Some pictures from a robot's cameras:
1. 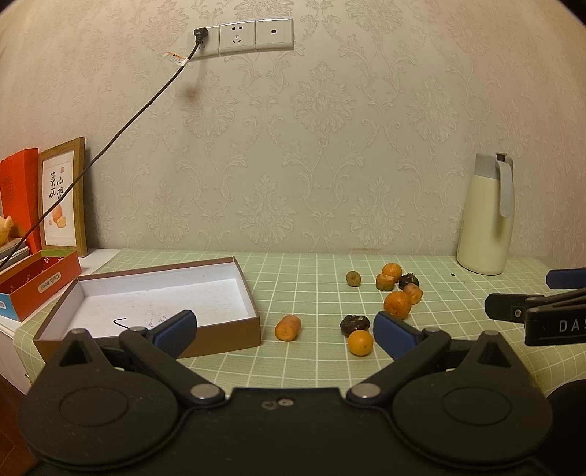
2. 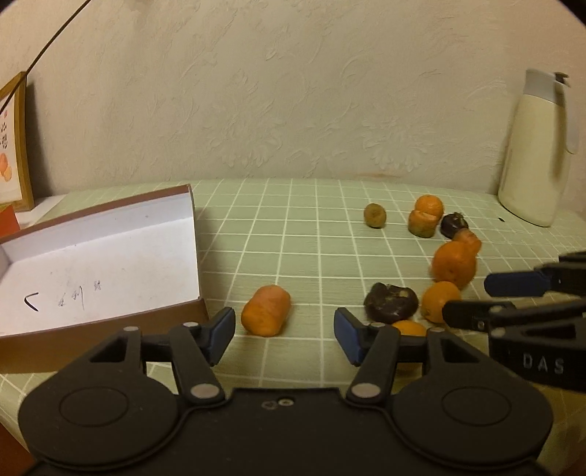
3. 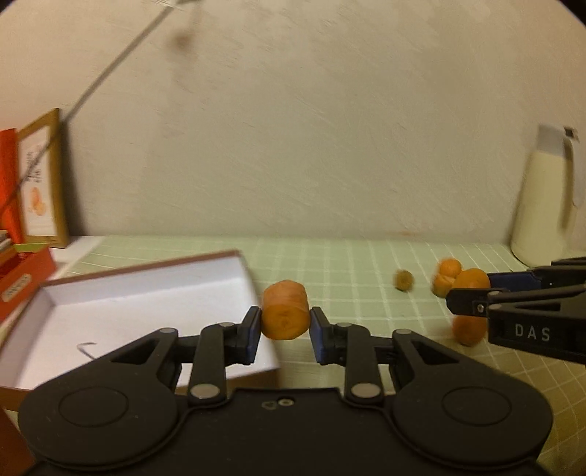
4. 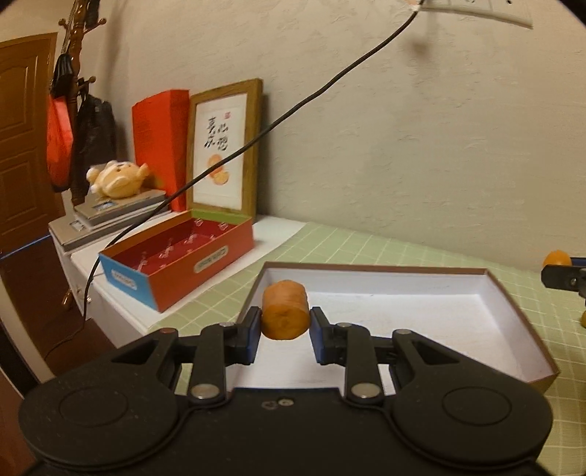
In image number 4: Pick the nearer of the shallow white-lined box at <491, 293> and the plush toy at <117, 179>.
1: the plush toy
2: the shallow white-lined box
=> 2
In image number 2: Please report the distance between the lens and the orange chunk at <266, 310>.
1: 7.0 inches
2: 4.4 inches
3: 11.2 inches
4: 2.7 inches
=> 1
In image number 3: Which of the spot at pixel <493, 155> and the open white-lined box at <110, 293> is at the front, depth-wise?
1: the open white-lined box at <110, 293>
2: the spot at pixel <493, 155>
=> 1
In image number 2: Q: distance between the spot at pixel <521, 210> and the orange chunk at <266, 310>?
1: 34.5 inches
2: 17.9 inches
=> 2
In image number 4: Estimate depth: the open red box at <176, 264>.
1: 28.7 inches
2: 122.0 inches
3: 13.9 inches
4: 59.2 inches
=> 3
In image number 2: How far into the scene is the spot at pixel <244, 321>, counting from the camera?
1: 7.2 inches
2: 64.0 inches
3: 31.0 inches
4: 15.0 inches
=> 1
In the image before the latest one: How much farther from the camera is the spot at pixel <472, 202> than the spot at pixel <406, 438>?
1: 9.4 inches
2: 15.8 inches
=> 2
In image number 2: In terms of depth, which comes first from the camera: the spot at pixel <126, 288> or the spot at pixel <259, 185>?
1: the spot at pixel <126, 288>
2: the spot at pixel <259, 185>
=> 1
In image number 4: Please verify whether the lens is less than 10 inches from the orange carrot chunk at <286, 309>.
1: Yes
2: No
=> 1
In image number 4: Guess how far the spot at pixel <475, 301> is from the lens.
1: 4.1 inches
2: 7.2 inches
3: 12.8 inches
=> 3
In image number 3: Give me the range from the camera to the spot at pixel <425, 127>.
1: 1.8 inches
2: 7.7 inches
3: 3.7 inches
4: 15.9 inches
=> 4
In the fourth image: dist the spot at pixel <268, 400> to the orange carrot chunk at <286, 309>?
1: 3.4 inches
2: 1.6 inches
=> 1
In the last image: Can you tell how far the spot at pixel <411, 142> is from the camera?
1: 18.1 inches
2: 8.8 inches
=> 1
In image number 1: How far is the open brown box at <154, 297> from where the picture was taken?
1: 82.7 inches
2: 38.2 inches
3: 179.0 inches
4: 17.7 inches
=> 4
